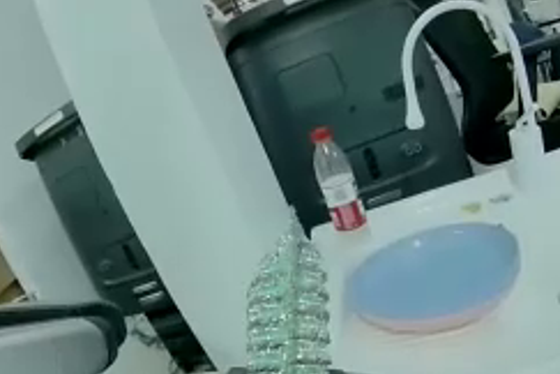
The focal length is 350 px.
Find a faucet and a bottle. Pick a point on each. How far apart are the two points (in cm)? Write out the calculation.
Faucet: at (526, 146), depth ≈ 53.4 cm
Bottle: at (333, 171), depth ≈ 61.0 cm
Difference in the image plane ≈ 33.9 cm
Depth difference = 61.0 - 53.4 = 7.6 cm
Total distance = √(difference in the image plane² + depth difference²) = √(33.9² + 7.6²) = 34.7 cm
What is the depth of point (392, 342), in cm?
40.5
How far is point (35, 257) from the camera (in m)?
1.081
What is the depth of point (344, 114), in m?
0.883
